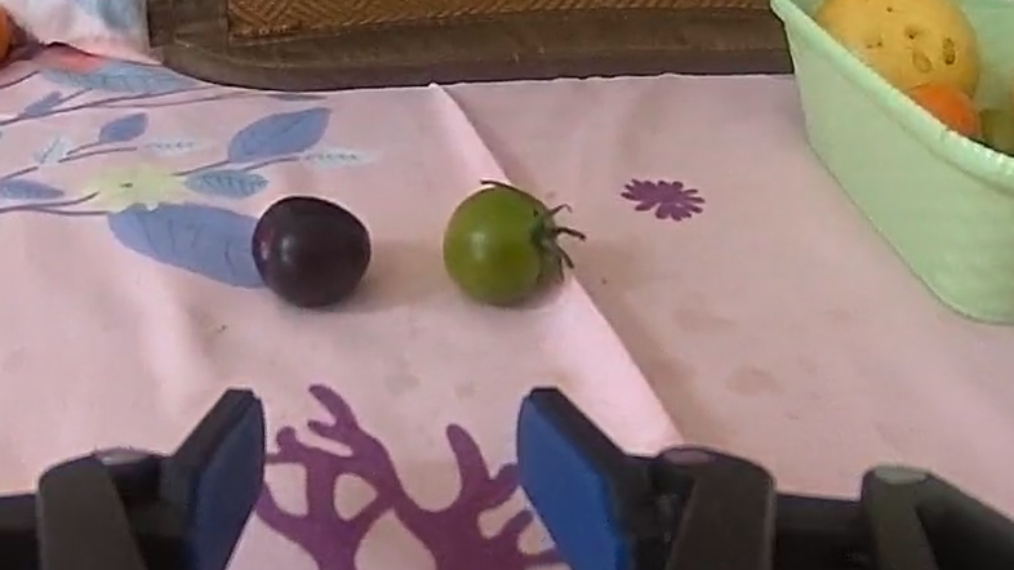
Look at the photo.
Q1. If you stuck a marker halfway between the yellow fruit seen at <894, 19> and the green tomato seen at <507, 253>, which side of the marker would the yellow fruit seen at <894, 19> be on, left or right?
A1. Right

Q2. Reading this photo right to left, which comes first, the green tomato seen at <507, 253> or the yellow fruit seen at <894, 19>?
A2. The yellow fruit

